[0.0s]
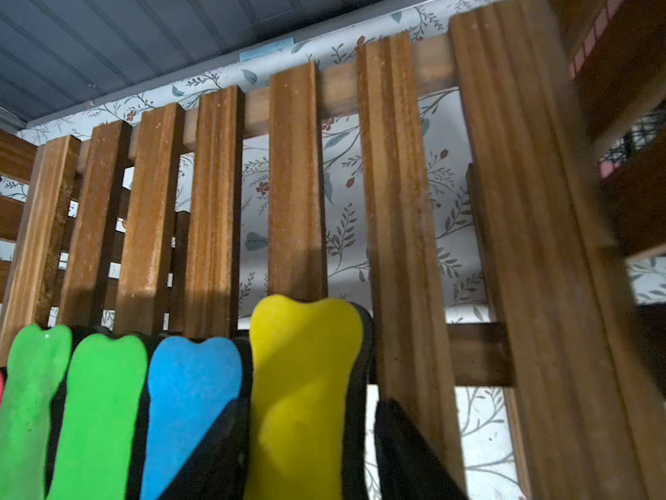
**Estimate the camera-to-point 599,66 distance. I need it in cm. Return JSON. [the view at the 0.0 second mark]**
{"answer_cm": 9.8}

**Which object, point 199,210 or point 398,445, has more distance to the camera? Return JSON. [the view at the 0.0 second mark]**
{"answer": "point 199,210"}

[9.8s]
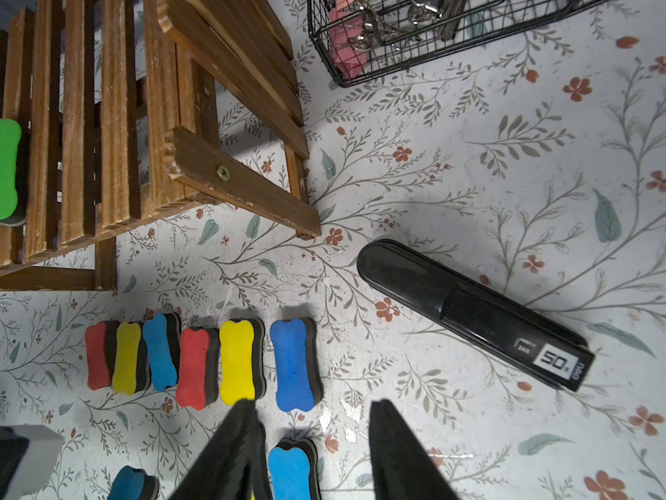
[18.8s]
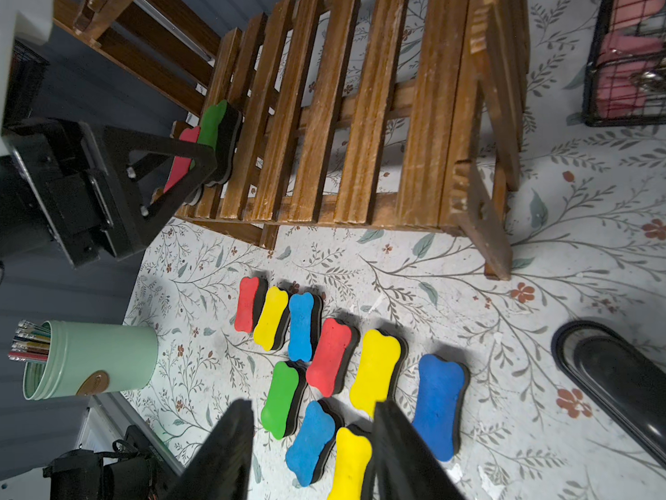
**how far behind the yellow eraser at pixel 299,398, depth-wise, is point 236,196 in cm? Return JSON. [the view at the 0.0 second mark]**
{"answer_cm": 5.1}

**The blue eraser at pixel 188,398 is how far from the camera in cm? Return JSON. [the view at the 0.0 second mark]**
{"answer_cm": 10.0}

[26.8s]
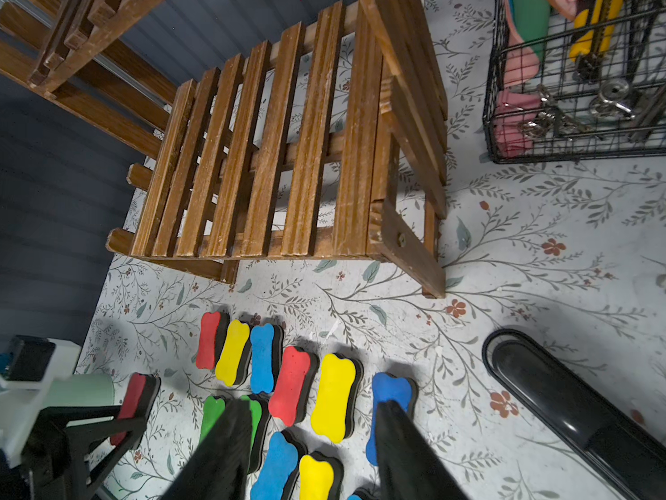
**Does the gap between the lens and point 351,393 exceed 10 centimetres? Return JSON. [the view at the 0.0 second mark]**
{"answer": false}

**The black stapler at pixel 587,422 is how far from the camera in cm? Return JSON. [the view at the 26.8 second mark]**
{"answer_cm": 18.5}

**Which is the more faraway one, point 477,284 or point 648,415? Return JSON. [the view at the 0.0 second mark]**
{"answer": "point 477,284"}

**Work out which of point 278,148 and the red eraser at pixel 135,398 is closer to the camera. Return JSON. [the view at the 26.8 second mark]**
{"answer": "point 278,148"}

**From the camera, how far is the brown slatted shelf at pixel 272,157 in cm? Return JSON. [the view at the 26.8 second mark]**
{"answer_cm": 24.0}

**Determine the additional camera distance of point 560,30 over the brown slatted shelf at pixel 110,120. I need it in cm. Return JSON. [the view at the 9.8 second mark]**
{"answer_cm": 5.9}

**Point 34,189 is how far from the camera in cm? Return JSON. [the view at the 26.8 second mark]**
{"answer_cm": 55.8}

